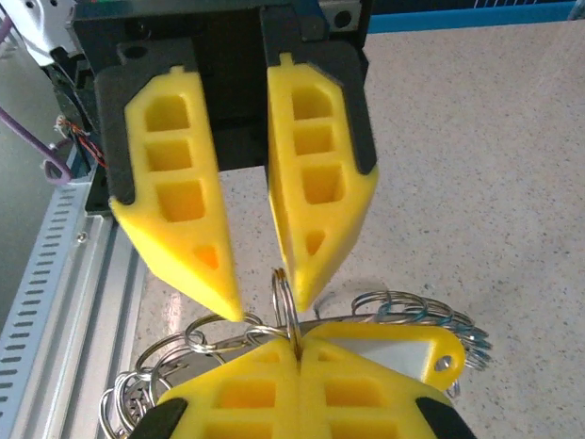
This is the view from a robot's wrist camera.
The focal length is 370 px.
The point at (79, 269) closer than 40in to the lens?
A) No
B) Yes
B) Yes
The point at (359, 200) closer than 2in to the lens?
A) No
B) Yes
A) No
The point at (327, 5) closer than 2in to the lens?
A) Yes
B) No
B) No
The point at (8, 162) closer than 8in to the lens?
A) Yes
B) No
B) No
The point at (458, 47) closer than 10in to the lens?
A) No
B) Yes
A) No
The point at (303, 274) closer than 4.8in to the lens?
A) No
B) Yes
B) Yes
